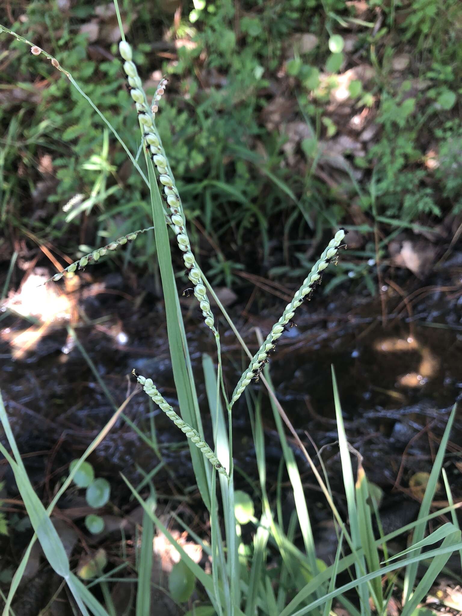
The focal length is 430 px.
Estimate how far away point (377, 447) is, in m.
0.349
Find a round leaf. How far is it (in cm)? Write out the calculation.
Location: (181, 583)
Edge pixels: (180, 560), (182, 602)
Span in pixels = sqrt((182 - 180)^2 + (602 - 560)^2) = 42 px
Real span: about 2.4 cm
Distance from the camera = focal length * real span / span in pixels = 430 * 2.4 / 42 = 24.6 cm
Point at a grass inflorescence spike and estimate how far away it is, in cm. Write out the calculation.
Location: (165, 177)
Edge pixels: (124, 41), (217, 337)
Span in pixels = sqrt((217 - 124)^2 + (337 - 41)^2) = 310 px
Real span: about 8.5 cm
Distance from the camera = focal length * real span / span in pixels = 430 * 8.5 / 310 = 11.8 cm
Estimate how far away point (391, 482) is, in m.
0.330
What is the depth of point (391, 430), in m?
0.356
